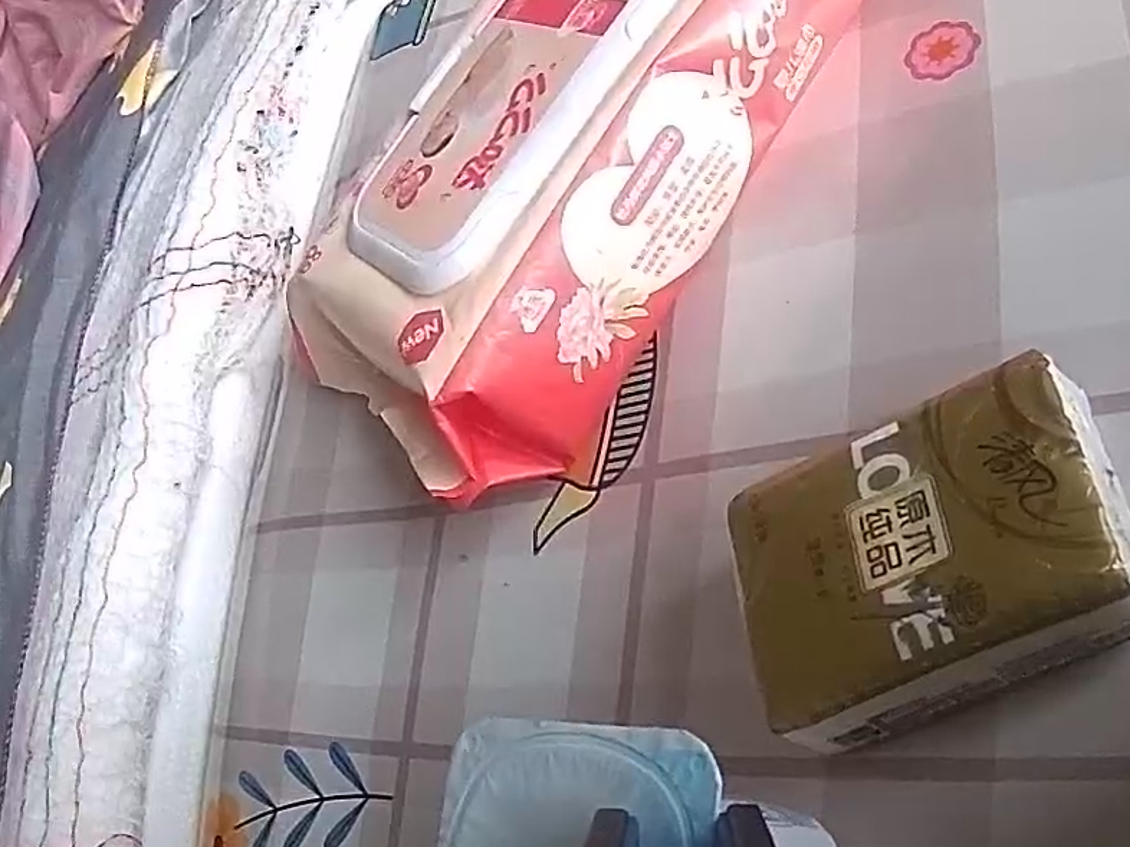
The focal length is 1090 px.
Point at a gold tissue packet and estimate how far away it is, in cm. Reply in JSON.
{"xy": [955, 554], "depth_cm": 19.2}
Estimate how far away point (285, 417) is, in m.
0.389
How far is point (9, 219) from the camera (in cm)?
78.2
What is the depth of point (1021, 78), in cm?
24.1
